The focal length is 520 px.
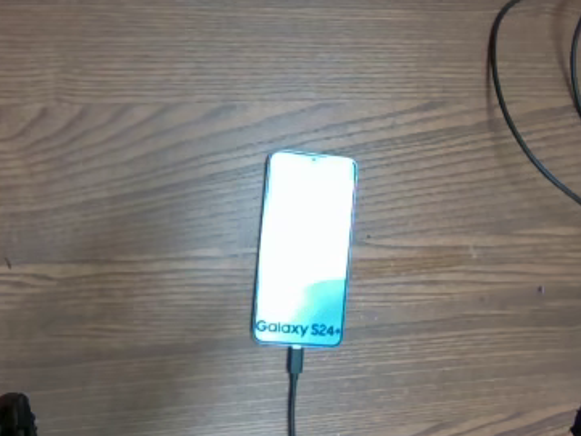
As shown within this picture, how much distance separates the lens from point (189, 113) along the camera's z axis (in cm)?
43.1

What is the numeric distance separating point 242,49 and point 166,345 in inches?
9.90

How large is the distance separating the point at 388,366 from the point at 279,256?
0.135 meters

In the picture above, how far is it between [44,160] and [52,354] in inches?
5.96

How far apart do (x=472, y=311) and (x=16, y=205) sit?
0.390 meters

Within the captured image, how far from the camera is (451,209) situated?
1.531 feet

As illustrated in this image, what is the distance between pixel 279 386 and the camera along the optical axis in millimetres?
427

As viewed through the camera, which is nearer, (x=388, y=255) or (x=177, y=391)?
(x=177, y=391)

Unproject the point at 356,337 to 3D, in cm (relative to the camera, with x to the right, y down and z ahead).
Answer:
(5.6, 10.2, 44.2)

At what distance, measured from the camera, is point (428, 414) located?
0.449 metres

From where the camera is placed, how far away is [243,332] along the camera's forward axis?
1.395 feet

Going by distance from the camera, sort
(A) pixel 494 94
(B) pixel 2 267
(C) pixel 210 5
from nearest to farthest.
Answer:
(B) pixel 2 267, (C) pixel 210 5, (A) pixel 494 94

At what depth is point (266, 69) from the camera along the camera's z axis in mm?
446

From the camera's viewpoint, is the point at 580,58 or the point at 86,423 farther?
the point at 580,58

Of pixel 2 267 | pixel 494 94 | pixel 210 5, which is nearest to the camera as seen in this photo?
pixel 2 267

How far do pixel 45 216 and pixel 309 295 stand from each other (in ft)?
0.713

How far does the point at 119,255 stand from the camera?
0.413m

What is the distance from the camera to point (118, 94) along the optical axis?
42.2cm

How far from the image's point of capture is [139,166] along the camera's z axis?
421 mm

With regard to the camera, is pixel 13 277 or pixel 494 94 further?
pixel 494 94

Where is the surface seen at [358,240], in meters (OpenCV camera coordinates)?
(0.058, 0.020, 0.449)

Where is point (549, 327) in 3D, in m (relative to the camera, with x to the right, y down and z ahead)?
(0.239, 0.101, 0.477)

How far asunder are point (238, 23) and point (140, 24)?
0.080m
